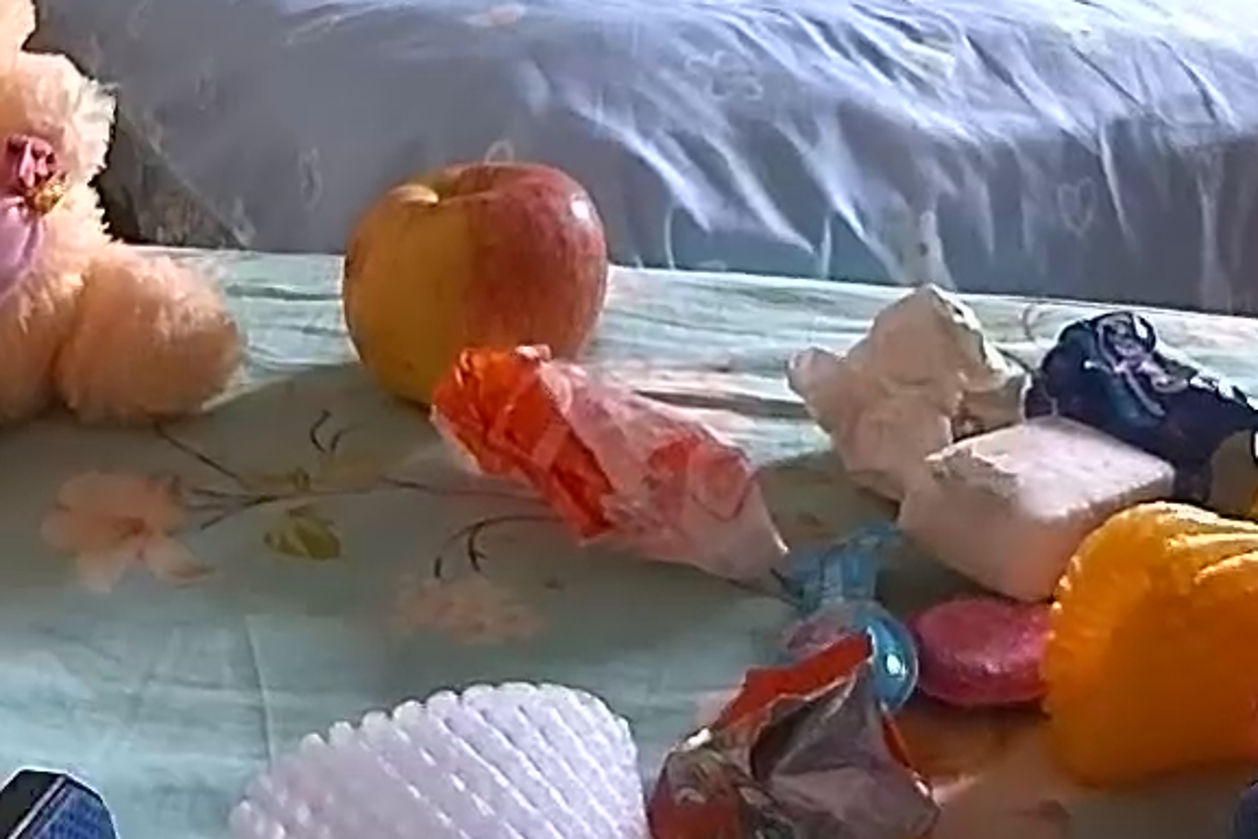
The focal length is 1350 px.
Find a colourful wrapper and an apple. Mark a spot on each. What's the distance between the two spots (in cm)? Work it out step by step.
Colourful wrapper: pixel (637, 478), depth ≈ 38.3 cm
Apple: pixel (491, 251), depth ≈ 44.2 cm
Offset across the image ≈ 8.6 cm
Depth offset = 44.2 − 38.3 = 5.9 cm
Distance = √(offset across the image² + depth offset²) = √(8.6² + 5.9²) = 10.4 cm
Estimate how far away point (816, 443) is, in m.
0.460
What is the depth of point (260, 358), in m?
0.505
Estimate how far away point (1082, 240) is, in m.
0.808
